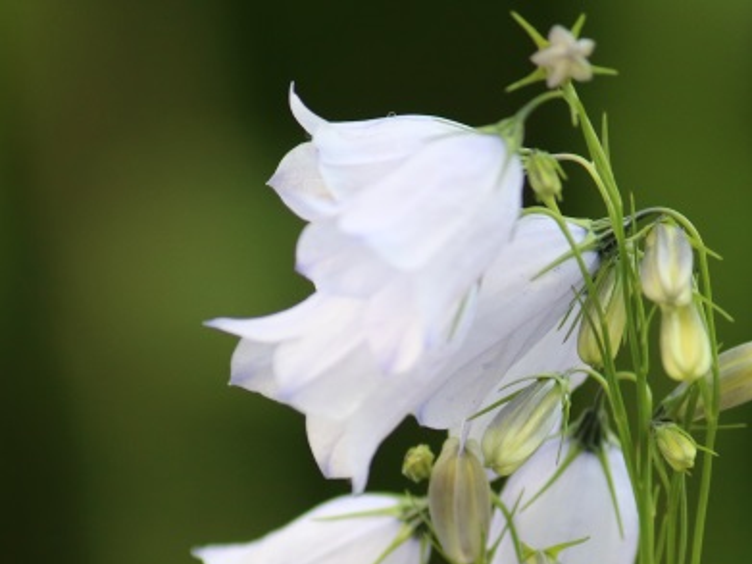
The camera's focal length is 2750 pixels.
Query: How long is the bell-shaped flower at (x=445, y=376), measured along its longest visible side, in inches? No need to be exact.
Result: 1 inch.
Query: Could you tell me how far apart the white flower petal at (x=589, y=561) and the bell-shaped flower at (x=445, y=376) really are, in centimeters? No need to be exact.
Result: 3 centimeters.
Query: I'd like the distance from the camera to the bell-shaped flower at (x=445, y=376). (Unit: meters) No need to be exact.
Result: 0.21 meters.
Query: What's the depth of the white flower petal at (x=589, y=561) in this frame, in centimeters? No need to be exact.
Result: 23 centimeters.
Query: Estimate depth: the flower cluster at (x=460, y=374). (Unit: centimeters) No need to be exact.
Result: 21 centimeters.
